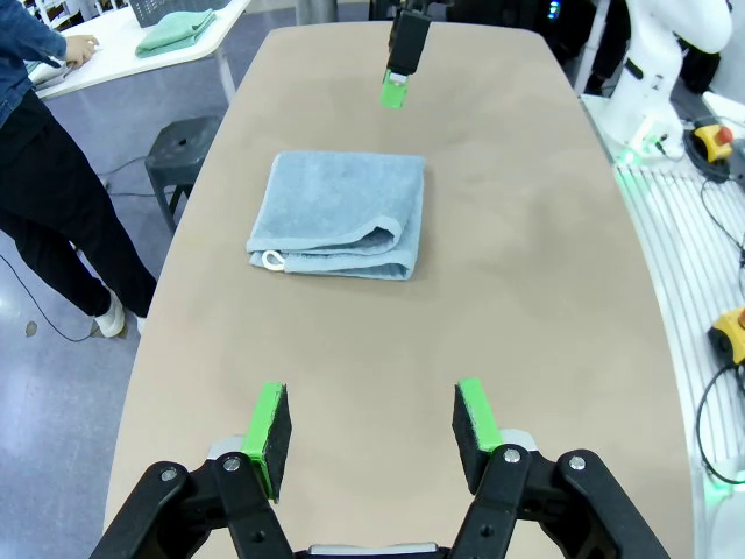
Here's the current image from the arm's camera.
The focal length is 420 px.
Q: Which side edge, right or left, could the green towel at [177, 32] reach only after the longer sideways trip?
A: right
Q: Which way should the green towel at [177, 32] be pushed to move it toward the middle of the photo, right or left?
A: right
